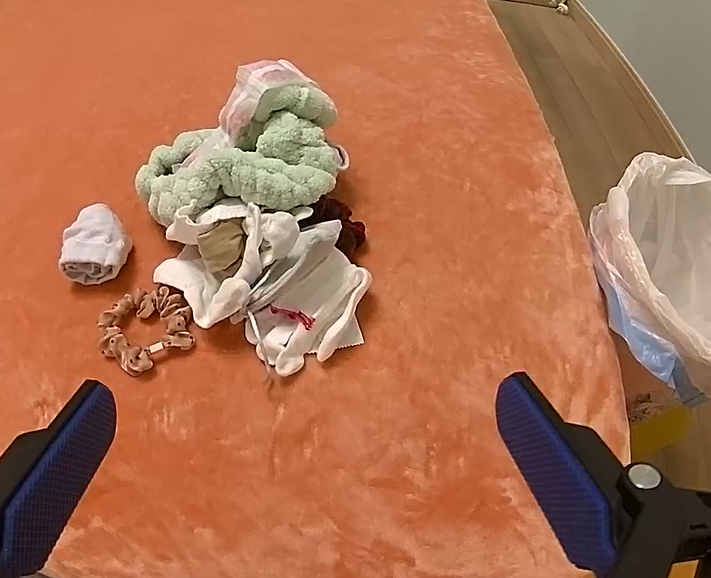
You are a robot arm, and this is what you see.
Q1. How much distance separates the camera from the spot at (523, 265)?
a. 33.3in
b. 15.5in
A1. b

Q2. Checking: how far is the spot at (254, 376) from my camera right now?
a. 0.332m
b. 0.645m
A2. a

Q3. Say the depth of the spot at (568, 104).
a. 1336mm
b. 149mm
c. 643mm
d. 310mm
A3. a

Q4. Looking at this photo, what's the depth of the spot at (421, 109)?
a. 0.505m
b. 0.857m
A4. a

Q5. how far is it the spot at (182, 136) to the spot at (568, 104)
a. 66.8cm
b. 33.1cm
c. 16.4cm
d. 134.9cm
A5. d

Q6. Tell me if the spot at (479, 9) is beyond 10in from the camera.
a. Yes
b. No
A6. a

